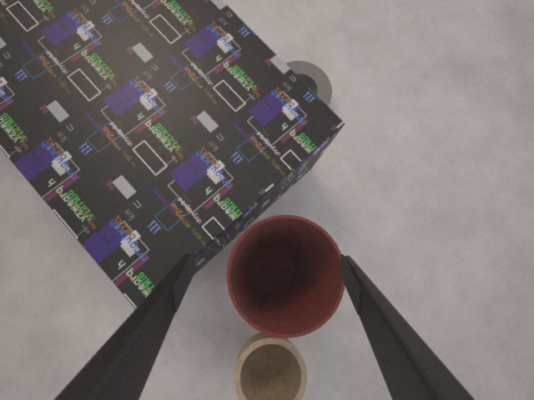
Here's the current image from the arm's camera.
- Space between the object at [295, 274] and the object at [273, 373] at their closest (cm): 1.6
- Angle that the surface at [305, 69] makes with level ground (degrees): 1
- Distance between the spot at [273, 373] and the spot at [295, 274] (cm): 8.1
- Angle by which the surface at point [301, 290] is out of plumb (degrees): 8
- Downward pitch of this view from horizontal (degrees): 78
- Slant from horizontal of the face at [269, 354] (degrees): 0
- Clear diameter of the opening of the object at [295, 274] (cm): 6.2
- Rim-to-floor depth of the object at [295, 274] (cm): 9.5
